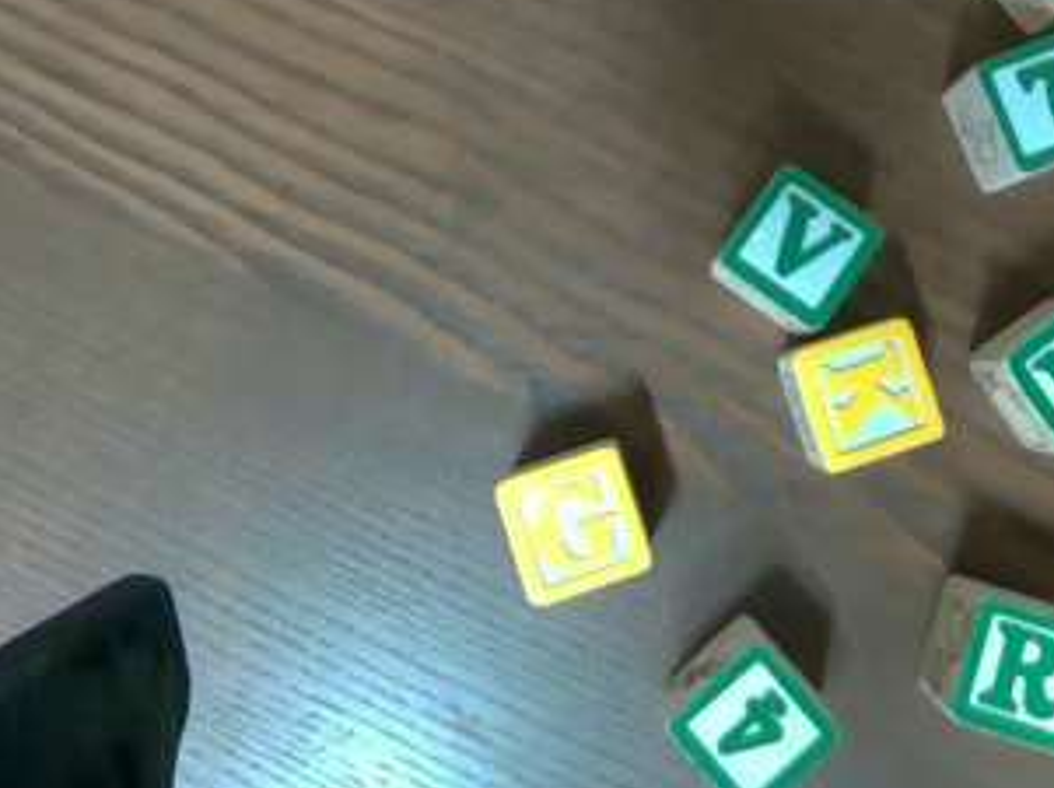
Quick one: is the plain-looking yellow block located at (572, 520) under 0.67 inches wide?
=> No.
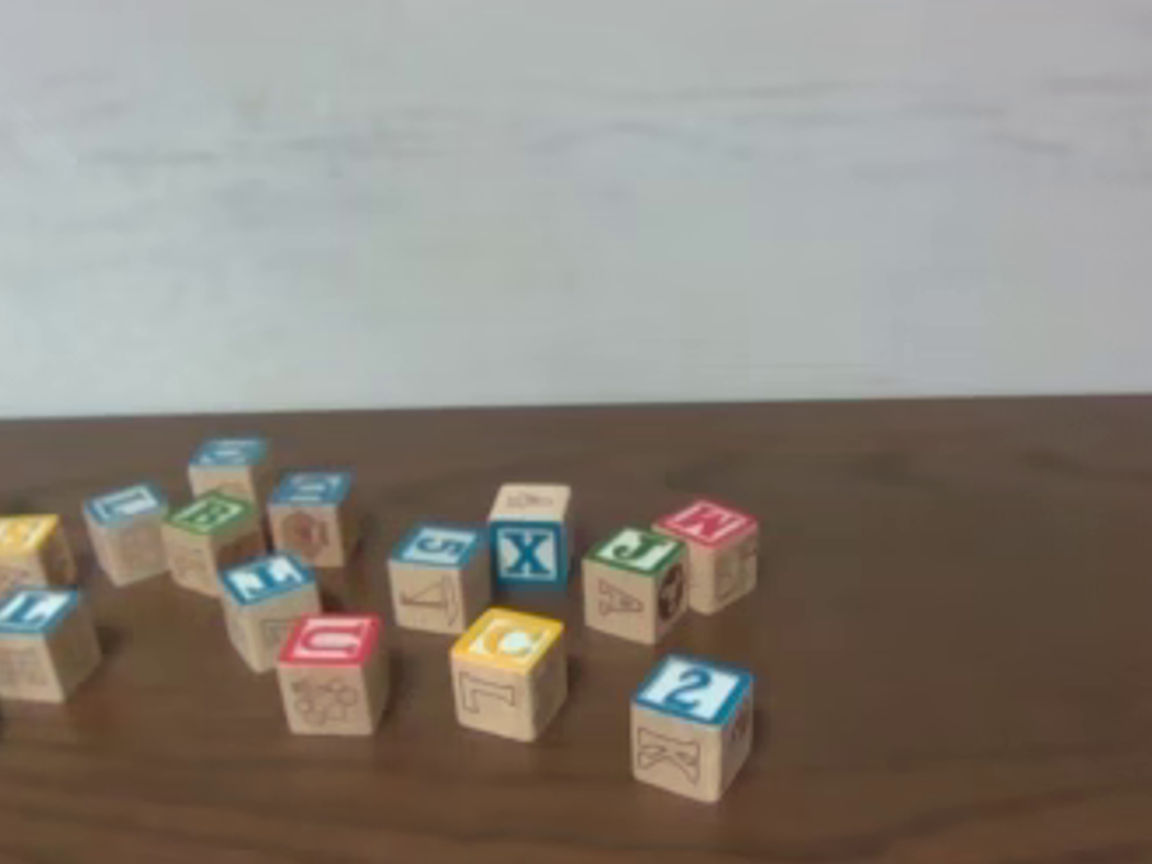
Quick one: is the red-lettered cube located at (334, 669) under 2 inches wide?
=> Yes.
